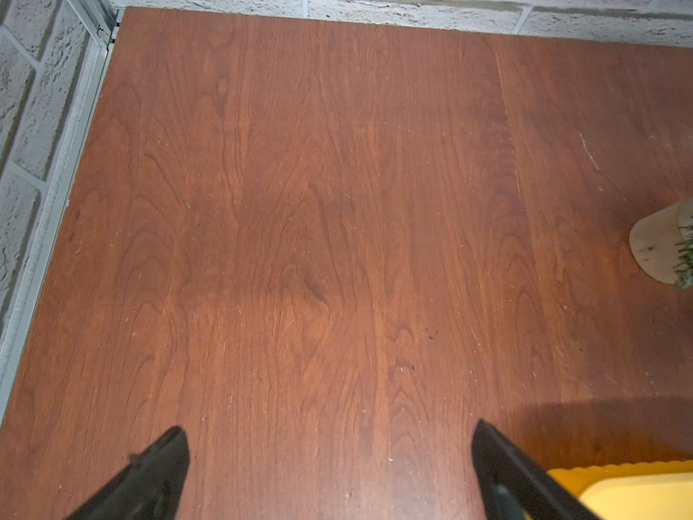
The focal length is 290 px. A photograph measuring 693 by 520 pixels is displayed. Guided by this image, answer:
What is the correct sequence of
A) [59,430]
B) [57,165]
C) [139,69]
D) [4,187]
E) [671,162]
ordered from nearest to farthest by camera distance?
[59,430], [4,187], [57,165], [139,69], [671,162]

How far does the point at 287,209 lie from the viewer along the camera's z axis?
0.322 m

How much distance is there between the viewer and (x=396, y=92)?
1.256 feet

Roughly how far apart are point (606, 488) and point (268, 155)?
1.349 ft

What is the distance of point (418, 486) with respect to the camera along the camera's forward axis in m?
0.258

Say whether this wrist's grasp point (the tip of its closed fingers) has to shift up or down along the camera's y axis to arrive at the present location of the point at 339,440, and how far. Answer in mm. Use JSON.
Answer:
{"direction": "down", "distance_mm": 102}

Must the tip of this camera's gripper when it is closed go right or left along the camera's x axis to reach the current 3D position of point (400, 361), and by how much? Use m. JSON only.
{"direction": "right", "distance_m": 0.057}

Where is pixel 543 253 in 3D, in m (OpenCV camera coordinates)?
(0.217, -0.006, 0.335)

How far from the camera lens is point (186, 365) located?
26.8 centimetres

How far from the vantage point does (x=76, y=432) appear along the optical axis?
24.4cm

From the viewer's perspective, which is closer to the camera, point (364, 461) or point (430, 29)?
point (364, 461)

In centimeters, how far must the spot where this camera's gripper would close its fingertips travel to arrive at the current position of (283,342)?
19.8

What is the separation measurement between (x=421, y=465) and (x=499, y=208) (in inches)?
10.50

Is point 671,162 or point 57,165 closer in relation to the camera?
point 57,165

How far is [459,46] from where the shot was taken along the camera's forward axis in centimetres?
41.6

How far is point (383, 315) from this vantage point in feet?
0.979

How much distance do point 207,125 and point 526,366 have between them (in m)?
0.431

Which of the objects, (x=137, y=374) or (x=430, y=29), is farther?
(x=430, y=29)

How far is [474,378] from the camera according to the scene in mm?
290

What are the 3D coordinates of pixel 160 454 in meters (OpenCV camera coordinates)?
(-0.047, 0.046, 0.070)

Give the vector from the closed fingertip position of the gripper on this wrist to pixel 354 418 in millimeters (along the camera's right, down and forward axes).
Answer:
(12, 86, 175)

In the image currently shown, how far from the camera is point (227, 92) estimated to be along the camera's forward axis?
36.2 centimetres

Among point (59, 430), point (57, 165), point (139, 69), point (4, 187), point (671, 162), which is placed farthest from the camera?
point (671, 162)

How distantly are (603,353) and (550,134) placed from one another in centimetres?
24.9

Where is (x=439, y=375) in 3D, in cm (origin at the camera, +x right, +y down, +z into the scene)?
(9.0, 10.6, 28.7)

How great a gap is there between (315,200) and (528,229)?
0.797ft

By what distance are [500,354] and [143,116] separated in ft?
1.551
